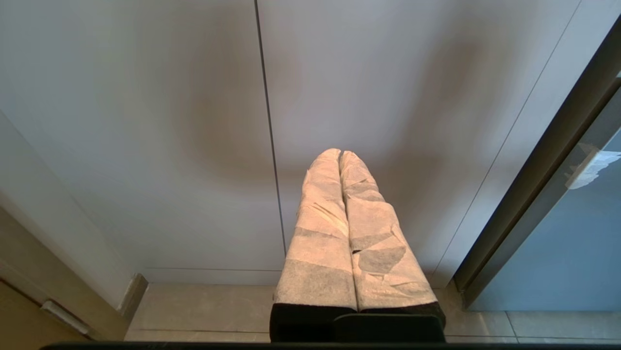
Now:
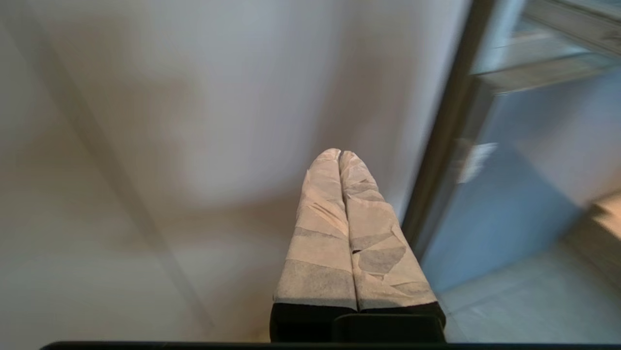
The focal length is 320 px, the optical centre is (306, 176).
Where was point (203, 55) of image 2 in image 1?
[368, 17]
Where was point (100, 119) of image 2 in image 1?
[276, 57]
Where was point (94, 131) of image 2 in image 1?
[269, 66]
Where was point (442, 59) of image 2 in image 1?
[587, 57]
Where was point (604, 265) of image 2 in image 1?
out of view
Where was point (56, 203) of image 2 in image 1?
[224, 118]
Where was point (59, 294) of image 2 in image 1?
[198, 194]
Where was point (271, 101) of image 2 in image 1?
[408, 69]
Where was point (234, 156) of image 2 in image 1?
[361, 112]
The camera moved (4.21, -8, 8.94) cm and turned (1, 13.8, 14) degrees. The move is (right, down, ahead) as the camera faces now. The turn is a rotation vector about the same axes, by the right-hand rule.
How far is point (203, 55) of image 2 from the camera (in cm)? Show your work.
Match in image 1: (368, 17)
Lens distortion: small
Without the rotation = (368, 17) rotated by (-1, -13.8, -14) degrees = (252, 24)
Shift in x = 252 − 203 = 49 px
Pixels from centre = 252 − 306 = -54 px
Depth = (focal length × move right − pixels from centre × move ahead) ÷ shift = (320 × 4.21 − (-54) × 8.94) ÷ 49 = (1347.2 − (-482.76)) ÷ 49 = 1829.96 ÷ 49 = 37.3 cm
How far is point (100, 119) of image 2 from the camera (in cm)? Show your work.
Match in image 1: (276, 57)
Lens distortion: small
Without the rotation = (276, 57) rotated by (-1, -13.8, -14) degrees = (166, 77)
Shift in x = 166 − 100 = 66 px
Pixels from centre = 166 − 306 = -140 px
Depth = (focal length × move right − pixels from centre × move ahead) ÷ shift = (320 × 4.21 − (-140) × 8.94) ÷ 66 = (1347.2 − (-1251.6)) ÷ 66 = 2598.8 ÷ 66 = 39.4 cm
